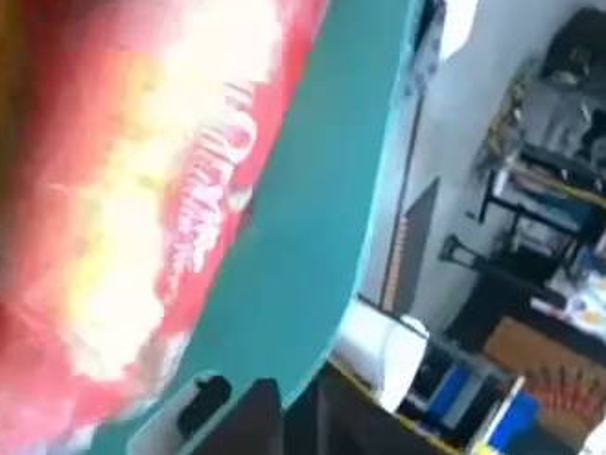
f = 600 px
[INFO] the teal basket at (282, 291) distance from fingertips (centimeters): 16.8
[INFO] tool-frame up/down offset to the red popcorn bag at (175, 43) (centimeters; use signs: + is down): -6.2
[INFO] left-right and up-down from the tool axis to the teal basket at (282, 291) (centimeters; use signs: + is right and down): (0.5, 3.9)
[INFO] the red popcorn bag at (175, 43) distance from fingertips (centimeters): 8.6
